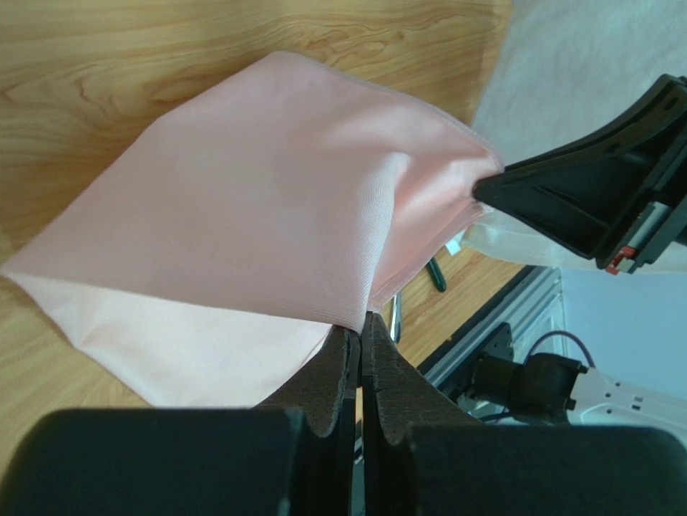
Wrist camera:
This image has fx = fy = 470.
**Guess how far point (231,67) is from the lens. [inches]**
It's roughly 14.4 inches from the lens.

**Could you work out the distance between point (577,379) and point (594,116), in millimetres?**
Roughly 298 millimetres in a straight line.

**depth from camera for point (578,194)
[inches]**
10.5 inches.

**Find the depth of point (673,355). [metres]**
It's 0.746 metres away.

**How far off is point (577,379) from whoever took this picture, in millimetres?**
534 millimetres from the camera.

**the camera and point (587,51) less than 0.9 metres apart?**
yes

